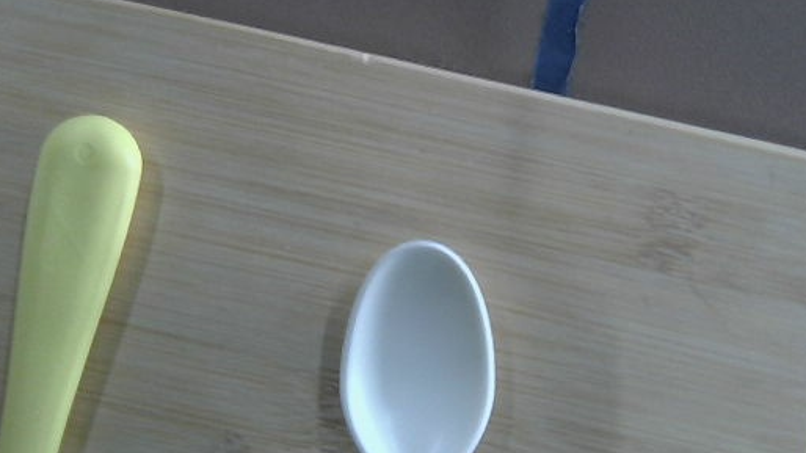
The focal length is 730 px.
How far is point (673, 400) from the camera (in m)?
0.17
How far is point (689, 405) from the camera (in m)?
0.17
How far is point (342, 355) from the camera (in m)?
0.17
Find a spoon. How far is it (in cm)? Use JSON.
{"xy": [416, 366], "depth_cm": 16.3}
